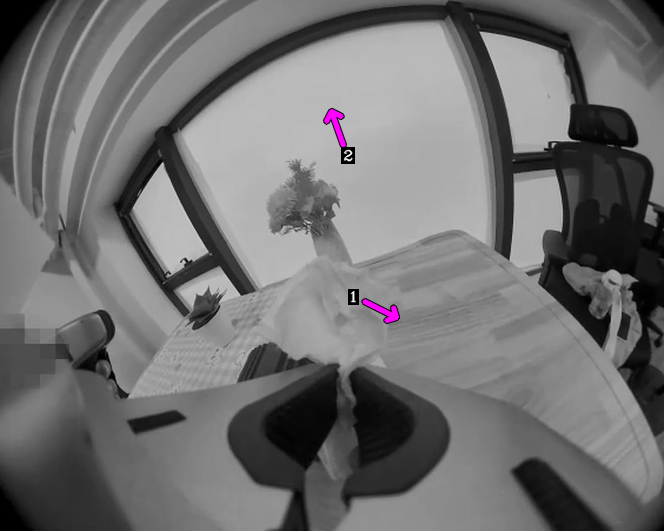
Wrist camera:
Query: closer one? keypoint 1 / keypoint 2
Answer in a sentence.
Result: Pretty sure it's keypoint 1.
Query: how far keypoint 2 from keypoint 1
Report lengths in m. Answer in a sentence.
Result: They're about 0.925 m apart.
